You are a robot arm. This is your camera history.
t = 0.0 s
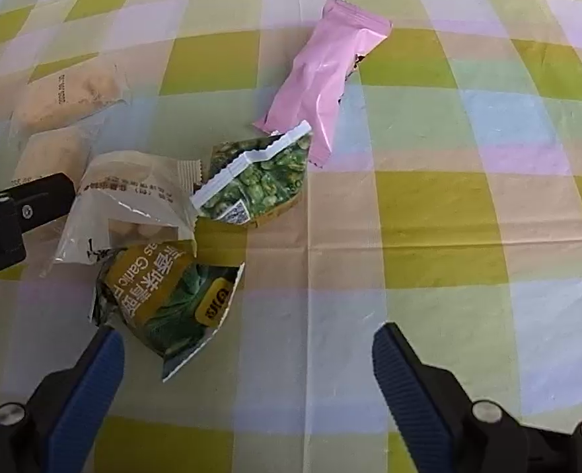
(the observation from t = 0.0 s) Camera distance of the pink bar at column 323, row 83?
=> Around 7.1 inches.
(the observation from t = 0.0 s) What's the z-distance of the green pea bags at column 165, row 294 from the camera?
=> Around 5.8 inches.
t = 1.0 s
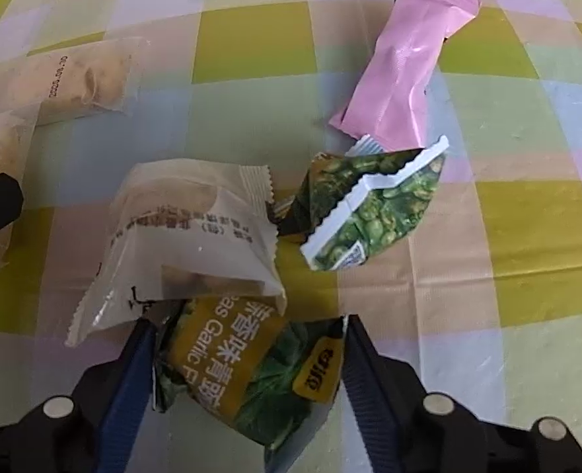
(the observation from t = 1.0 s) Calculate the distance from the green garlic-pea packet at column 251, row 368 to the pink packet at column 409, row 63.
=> Around 4.7 inches.
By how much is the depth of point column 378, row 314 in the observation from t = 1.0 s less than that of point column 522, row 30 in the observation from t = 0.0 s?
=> 3.8 inches.
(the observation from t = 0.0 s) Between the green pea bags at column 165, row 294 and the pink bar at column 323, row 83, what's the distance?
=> Around 4.6 inches.
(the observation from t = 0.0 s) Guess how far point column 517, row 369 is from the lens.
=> Around 5.6 inches.
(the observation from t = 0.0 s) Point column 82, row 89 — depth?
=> Around 7.9 inches.
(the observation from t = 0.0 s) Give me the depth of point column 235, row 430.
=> Around 5.5 inches.
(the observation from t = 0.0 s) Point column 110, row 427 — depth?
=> Around 5.5 inches.
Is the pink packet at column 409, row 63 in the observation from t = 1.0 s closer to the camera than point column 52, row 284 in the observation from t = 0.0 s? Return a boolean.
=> True
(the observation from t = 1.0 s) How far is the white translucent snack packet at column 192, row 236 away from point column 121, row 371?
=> Around 1.6 inches.
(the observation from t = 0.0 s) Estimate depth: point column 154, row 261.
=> Around 5.8 inches.
